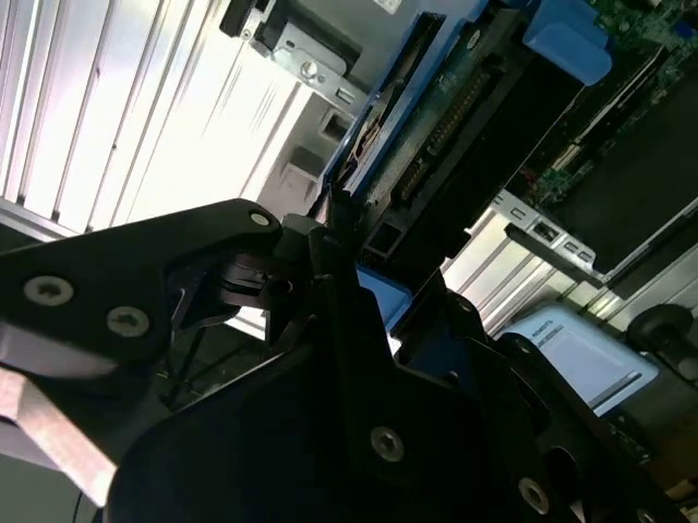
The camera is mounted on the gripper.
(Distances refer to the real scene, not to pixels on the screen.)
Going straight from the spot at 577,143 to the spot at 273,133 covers twelve inches.
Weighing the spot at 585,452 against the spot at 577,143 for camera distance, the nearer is the spot at 585,452.
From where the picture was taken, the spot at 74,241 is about three inches away.
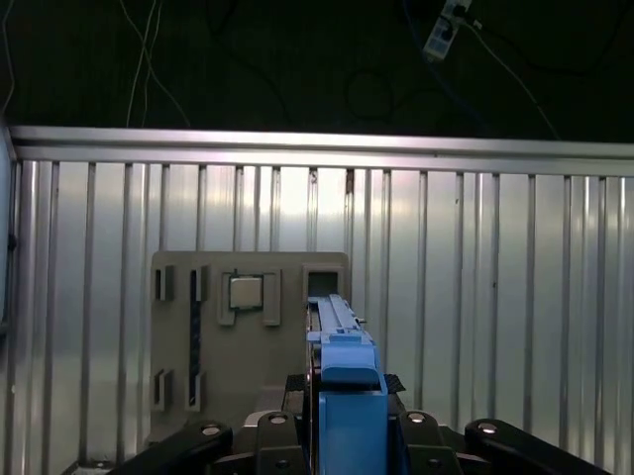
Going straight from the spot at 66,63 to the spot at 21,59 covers six inches.
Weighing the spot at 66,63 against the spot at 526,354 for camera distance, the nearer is the spot at 526,354.
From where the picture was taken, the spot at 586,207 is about seventeen inches away.
